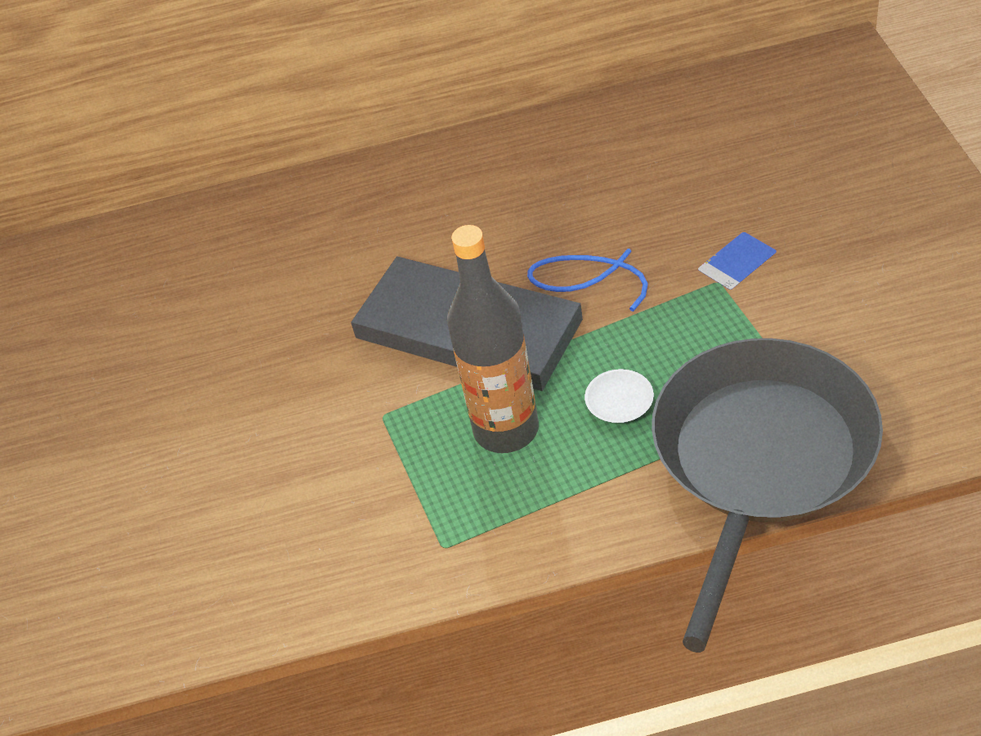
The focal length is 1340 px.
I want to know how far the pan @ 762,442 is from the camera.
4.8 ft.
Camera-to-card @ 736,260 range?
5.4 ft.
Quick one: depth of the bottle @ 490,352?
4.5 ft.
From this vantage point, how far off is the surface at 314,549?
4.7 ft.
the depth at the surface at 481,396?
4.7 ft.
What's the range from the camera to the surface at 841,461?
4.7 ft.
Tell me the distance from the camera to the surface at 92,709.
4.4 ft.
